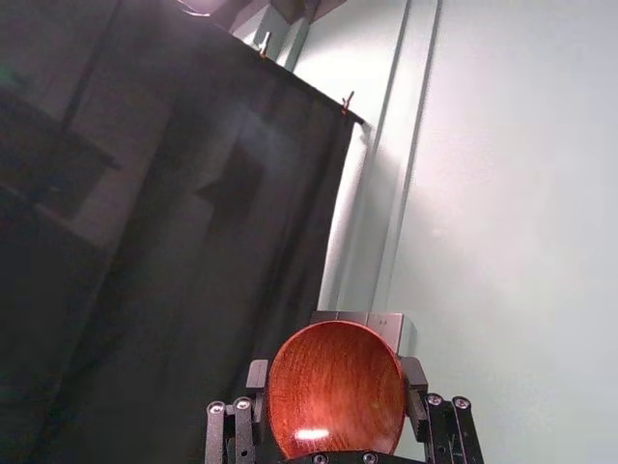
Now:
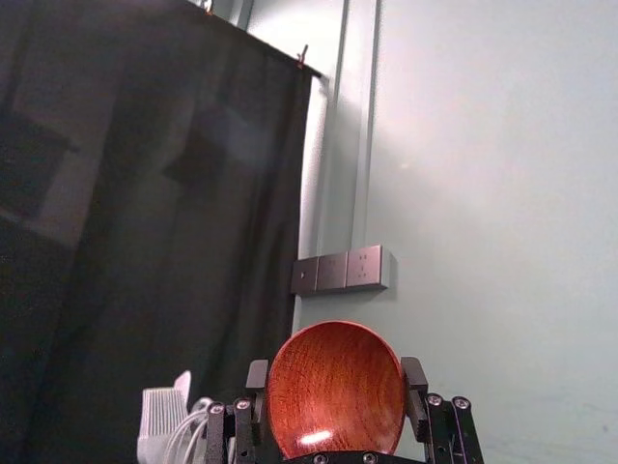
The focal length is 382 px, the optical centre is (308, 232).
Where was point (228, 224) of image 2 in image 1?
[251, 264]
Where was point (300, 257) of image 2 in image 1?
[319, 309]
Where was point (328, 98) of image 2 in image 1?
[368, 146]
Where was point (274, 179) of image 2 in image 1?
[303, 222]
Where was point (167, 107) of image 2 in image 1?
[209, 142]
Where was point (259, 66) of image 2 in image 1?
[304, 107]
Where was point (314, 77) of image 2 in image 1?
[356, 124]
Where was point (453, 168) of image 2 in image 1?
[486, 245]
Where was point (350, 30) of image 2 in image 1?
[398, 81]
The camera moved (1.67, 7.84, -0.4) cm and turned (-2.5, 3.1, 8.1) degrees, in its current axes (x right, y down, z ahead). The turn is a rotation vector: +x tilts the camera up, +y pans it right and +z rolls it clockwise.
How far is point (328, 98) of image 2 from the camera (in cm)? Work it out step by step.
Match in image 1: (368, 146)
Lens distortion: small
Without the rotation = (368, 146) rotated by (2.5, -3.1, -8.1) degrees = (334, 123)
Parallax in y = 123 − 98 = 25 px
Pixels from centre = 123 − 232 = -109 px
Depth = (focal length × move down − pixels from centre × move ahead) / parallax = (382 × 7.84 − (-109) × (-0.4)) / 25 = (2994.88 − 43.6) / 25 = 2951.28 / 25 = 118.1 cm
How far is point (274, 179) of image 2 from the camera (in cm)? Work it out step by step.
Match in image 1: (303, 222)
Lens distortion: small
Without the rotation = (303, 222) rotated by (2.5, -3.1, -8.1) degrees = (280, 208)
Parallax in y = 208 − 179 = 29 px
Pixels from centre = 208 − 232 = -24 px
Depth = (focal length × move down − pixels from centre × move ahead) / parallax = (382 × 7.84 − (-24) × (-0.4)) / 29 = (2994.88 − 9.6) / 29 = 2985.28 / 29 = 102.9 cm
